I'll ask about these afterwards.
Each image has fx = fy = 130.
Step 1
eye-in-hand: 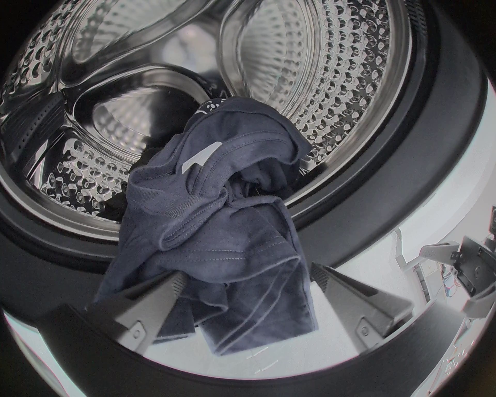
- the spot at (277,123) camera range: 117 mm
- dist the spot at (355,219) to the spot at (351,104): 215 mm
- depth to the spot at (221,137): 110 mm
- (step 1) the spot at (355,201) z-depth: 101 mm
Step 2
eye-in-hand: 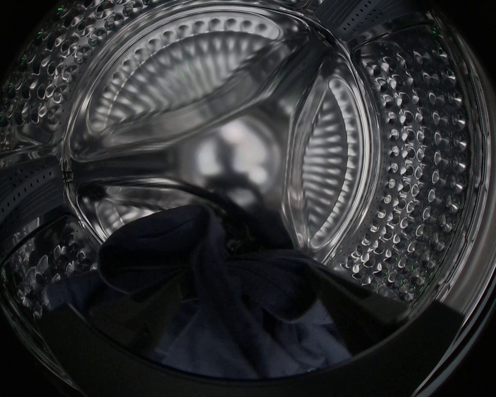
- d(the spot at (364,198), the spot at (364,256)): 106 mm
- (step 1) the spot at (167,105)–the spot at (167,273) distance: 251 mm
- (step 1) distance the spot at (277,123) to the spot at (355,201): 103 mm
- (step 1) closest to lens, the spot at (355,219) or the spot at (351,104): the spot at (355,219)
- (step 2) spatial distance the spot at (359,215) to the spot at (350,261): 88 mm
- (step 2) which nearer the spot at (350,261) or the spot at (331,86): the spot at (331,86)
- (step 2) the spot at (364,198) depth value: 205 mm
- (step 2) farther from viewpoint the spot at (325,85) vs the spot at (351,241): the spot at (351,241)
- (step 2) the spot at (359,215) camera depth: 210 mm
